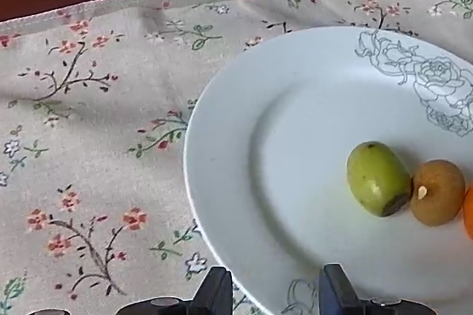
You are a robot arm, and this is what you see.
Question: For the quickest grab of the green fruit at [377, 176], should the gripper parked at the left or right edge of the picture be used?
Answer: right

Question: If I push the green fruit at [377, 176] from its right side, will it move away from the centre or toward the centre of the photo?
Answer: toward the centre

